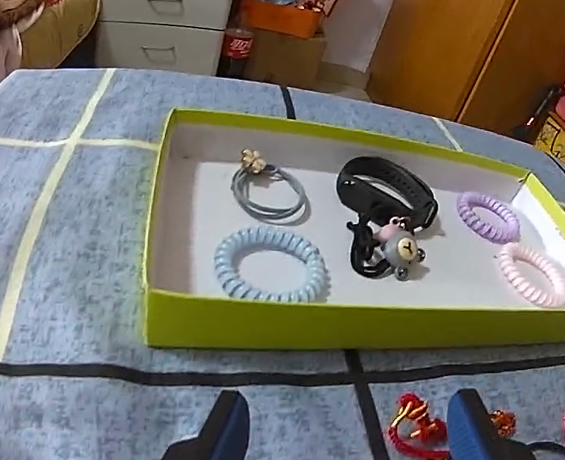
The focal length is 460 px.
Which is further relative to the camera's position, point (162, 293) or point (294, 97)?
point (294, 97)

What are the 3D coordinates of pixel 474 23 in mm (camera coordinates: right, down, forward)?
(476, -553, 1031)

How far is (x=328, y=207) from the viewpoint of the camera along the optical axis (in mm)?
277

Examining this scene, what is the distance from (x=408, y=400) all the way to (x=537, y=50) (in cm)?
112.3

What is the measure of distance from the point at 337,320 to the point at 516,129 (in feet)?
3.779

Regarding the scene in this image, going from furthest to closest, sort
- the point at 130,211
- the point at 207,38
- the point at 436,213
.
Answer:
the point at 207,38 > the point at 436,213 > the point at 130,211

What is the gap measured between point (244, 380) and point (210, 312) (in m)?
0.032

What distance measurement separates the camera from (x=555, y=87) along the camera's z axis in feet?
3.273

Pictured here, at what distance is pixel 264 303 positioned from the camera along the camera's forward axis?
167mm

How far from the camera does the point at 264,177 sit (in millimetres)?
287

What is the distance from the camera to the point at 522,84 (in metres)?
1.029

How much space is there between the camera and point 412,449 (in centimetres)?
16.1

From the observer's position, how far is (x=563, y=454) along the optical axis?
0.560 feet

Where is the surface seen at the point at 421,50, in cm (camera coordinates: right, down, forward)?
(42.4, -58.4, 134.2)

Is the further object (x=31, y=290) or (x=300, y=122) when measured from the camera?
(x=300, y=122)

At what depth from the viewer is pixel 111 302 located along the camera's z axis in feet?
0.625

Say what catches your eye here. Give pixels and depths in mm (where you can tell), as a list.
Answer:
- black wristband (386, 191)
- grey tie (271, 195)
- lime-green tray (353, 330): 186 mm
- blue spiral tie (271, 266)
- bear-charm tie (390, 254)

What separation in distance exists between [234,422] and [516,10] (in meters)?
1.134
